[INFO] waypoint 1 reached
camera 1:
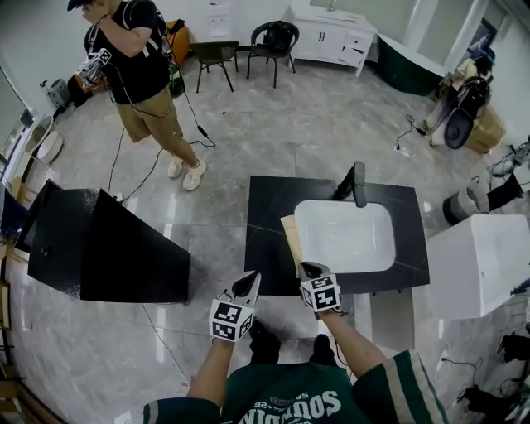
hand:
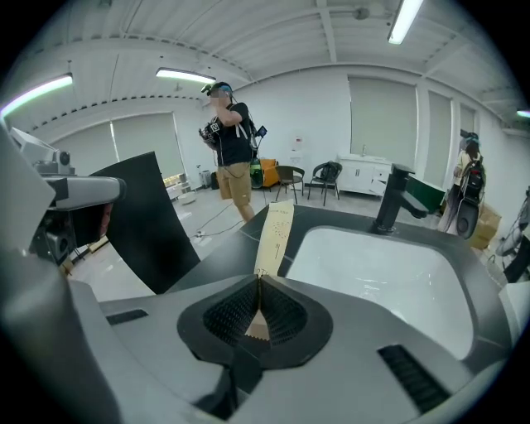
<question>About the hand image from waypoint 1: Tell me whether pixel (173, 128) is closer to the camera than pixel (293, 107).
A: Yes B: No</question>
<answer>B</answer>
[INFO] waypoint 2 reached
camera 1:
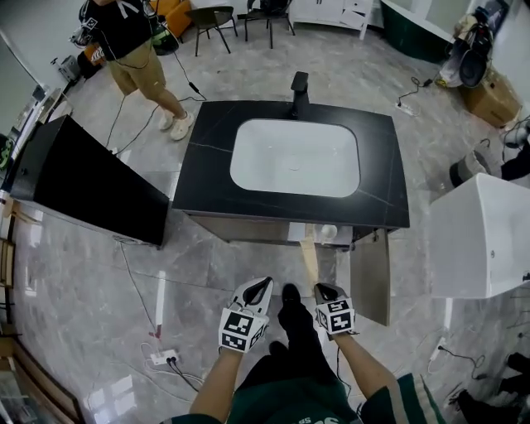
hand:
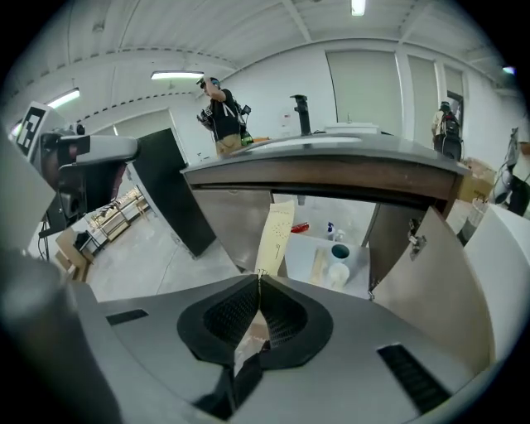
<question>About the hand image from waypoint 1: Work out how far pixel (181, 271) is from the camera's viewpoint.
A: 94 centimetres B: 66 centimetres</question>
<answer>B</answer>
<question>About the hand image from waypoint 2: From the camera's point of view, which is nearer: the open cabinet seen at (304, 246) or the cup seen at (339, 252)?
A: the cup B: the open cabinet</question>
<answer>A</answer>
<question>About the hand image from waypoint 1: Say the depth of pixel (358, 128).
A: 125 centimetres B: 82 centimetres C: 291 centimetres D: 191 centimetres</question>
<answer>D</answer>
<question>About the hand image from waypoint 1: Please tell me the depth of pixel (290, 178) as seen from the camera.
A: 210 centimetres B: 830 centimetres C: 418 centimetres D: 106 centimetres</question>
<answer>A</answer>
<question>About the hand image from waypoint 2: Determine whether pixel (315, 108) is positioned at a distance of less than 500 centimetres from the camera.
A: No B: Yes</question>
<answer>B</answer>
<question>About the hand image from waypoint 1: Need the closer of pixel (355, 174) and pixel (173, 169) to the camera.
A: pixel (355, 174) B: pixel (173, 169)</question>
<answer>A</answer>
